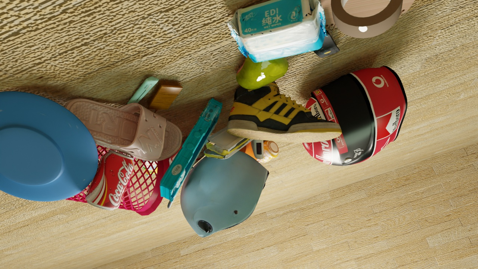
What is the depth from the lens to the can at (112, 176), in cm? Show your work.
Opposite edges: (121, 152), (100, 207)
Real span across the line of sight ≈ 11.5 cm
Span in the image = sqrt((121 - 100)^2 + (207 - 152)^2) = 59 px
Focal length ≈ 340 px
Depth = focal length * real span / span in the image = 340 * 11.5 / 59 = 66.3 cm
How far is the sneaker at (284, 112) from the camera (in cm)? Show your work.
Opposite edges: (228, 118), (341, 130)
Real span across the line of sight ≈ 24.3 cm
Span in the image = sqrt((341 - 228)^2 + (130 - 118)^2) = 114 px
Depth = focal length * real span / span in the image = 340 * 24.3 / 114 = 72.5 cm
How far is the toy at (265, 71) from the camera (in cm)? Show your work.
Opposite edges: (237, 72), (285, 73)
Real span across the line of sight ≈ 9.2 cm
Span in the image = sqrt((285 - 237)^2 + (73 - 72)^2) = 48 px
Depth = focal length * real span / span in the image = 340 * 9.2 / 48 = 65.2 cm
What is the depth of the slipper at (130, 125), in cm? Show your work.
Opposite edges: (65, 105), (181, 144)
Real span across the line of sight ≈ 23.2 cm
Span in the image = sqrt((181 - 65)^2 + (144 - 105)^2) = 122 px
Depth = focal length * real span / span in the image = 340 * 23.2 / 122 = 64.7 cm
